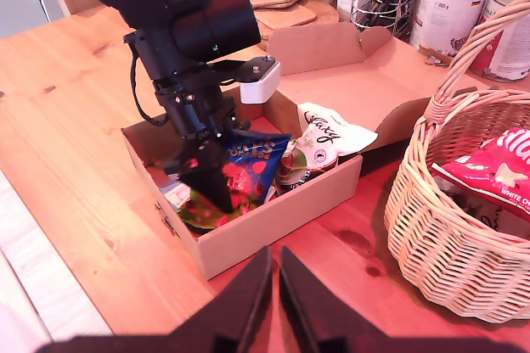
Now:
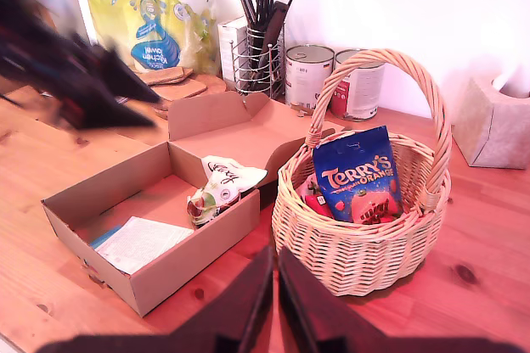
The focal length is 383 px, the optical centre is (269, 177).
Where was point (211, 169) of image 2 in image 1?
[308, 120]
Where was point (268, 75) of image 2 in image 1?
[395, 9]
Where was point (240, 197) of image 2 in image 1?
[338, 162]
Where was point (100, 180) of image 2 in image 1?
hidden
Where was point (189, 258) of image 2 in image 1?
[267, 225]
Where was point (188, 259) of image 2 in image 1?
[265, 226]
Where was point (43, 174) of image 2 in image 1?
[132, 96]
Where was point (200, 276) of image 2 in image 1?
[275, 244]
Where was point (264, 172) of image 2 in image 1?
[374, 135]
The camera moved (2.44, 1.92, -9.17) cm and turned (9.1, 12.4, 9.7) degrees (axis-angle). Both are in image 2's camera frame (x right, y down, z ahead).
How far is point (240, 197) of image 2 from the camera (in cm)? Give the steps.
In image 1: (338, 162)
Lens distortion: small
Without the rotation = (338, 162) rotated by (-9.1, -12.4, -9.7) degrees = (256, 218)
Shift in y = 218 − 197 = 21 px
Pixels from centre = 218 − 177 = 41 px
Depth = (focal length × move down − pixels from centre × move ahead) ÷ shift = (383 × 1.92 − 41 × (-9.17)) ÷ 21 = (735.36 − (-375.97)) ÷ 21 = 1111.33 ÷ 21 = 52.9 cm
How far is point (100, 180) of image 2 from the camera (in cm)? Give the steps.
In image 1: hidden, so can't triangulate
Estimated depth ≈ 55.5 cm
